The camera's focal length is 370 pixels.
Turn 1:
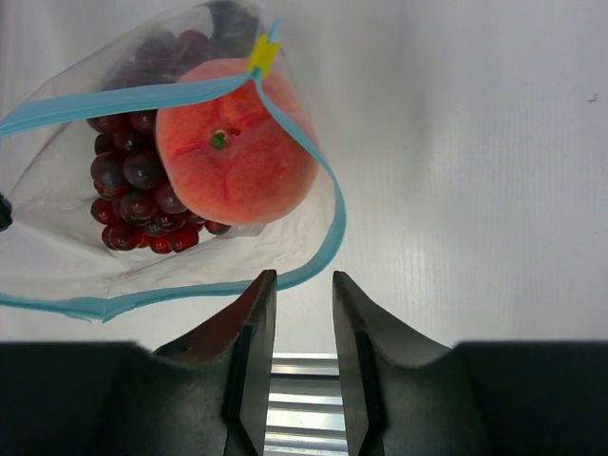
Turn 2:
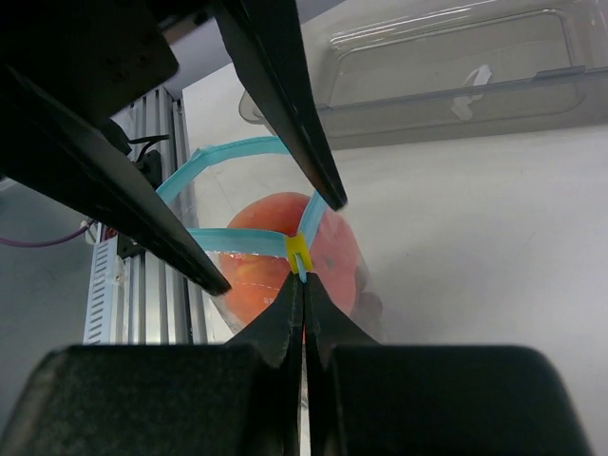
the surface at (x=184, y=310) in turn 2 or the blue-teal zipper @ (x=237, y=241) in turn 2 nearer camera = blue-teal zipper @ (x=237, y=241) in turn 2
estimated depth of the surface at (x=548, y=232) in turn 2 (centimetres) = 32.0
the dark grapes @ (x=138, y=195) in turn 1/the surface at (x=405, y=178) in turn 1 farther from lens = surface at (x=405, y=178) in turn 1
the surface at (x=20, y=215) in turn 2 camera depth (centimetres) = 67.4
